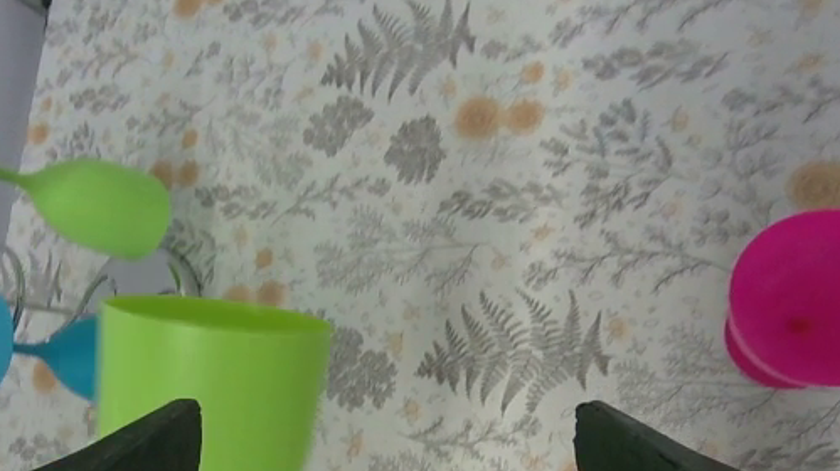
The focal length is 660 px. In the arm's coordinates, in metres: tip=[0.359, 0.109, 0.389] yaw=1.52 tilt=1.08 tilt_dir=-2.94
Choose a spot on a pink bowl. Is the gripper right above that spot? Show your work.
Pink bowl: pixel (827, 285)
Where the gripper would land: (609, 421)
Error right in the image ≈ 0.121 m
Error up in the image ≈ 0.061 m
Image right, in the arm's axes = (cos(yaw), sin(yaw)) = (cos(1.52), sin(1.52)) = (0.051, 0.999)
Image up, in the arm's axes = (-sin(yaw), cos(yaw)) = (-0.999, 0.051)
Move = error right · image right + error up · image up = 0.121 · (0.051, 0.999) + 0.061 · (-0.999, 0.051) = (-0.055, 0.124) m
Target = tip + move = (0.359, 0.109) + (-0.055, 0.124) = (0.304, 0.233) m
Length of the move = √((-0.055)² + 0.124²) = 0.136 m
Lined up (within 0.02 m)? 0.136 ≥ 0.02, so no
